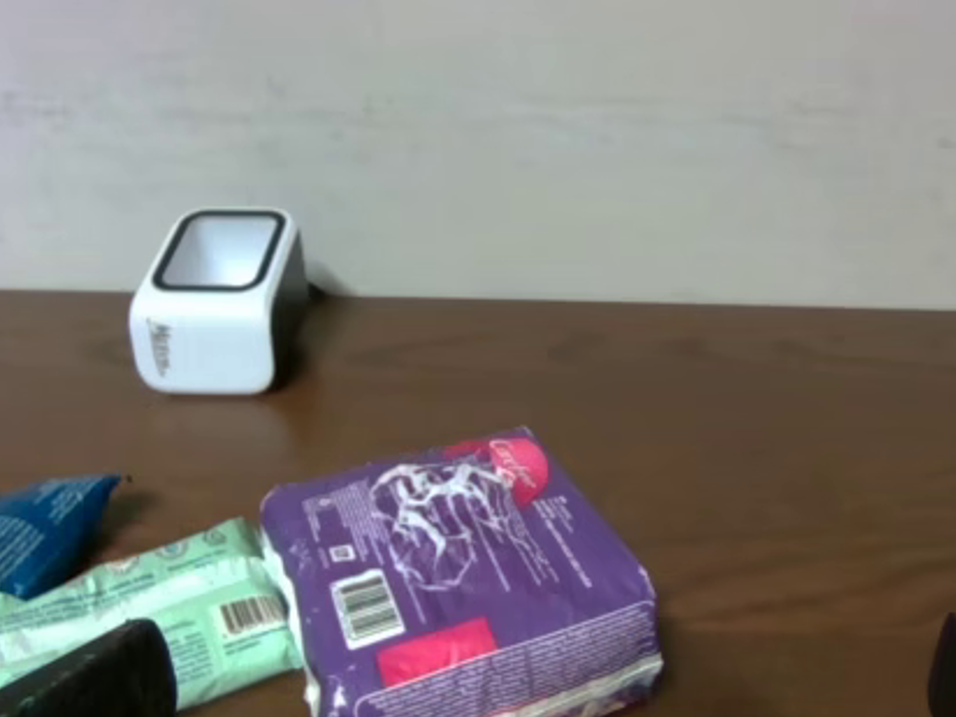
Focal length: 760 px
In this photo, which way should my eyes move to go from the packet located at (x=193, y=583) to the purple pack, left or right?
right
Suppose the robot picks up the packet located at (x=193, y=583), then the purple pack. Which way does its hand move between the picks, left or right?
right
